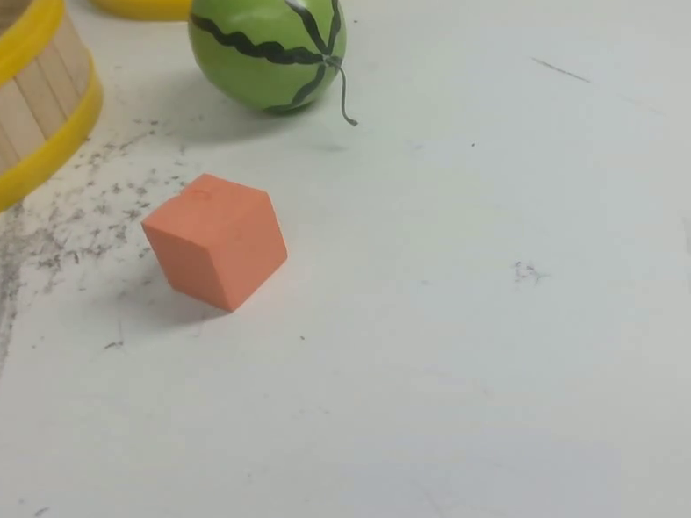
- Does the gap between the lens and the spot at (98, 308) exceed 0.2 m? Reply YES or NO.
- YES
- Need depth of the spot at (287, 37) from the camera.
- 0.377 m
- Which lies at a shorter distance from the camera: the spot at (168, 169) or the spot at (629, 172)?
- the spot at (629, 172)
- Which one is less deep in the scene, the spot at (422, 350) or the spot at (206, 46)?
- the spot at (422, 350)
- Where along the depth axis is the spot at (374, 431), counting from the camera?
- 0.268 m
